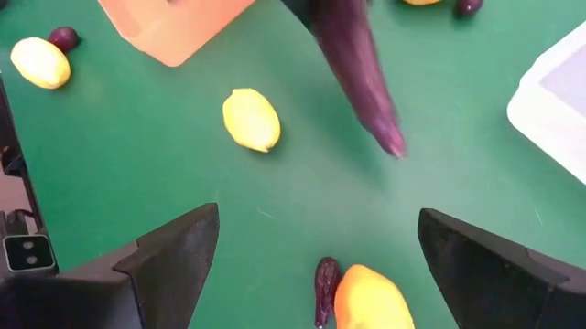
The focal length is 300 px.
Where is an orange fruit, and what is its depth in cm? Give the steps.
Pixel: (371, 307)
Endpoints: (335, 296), (402, 296)
Size in pixels = 402 − 335 = 67 px
Physical size ≈ 4.9 cm
Depth = focal length × physical size ÷ size in pixels = 300 × 4.9 ÷ 67 = 21.9 cm
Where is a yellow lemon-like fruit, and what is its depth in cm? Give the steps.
Pixel: (251, 119)
Endpoints: (228, 98), (274, 144)
Size in pixels = √((274 − 228)² + (144 − 98)²) = 65 px
Physical size ≈ 6.3 cm
Depth = focal length × physical size ÷ size in pixels = 300 × 6.3 ÷ 65 = 29.1 cm
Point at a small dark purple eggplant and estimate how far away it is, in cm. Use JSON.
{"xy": [328, 273], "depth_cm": 24.9}
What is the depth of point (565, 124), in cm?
20.1
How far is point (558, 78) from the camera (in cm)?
25.3
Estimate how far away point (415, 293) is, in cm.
24.4
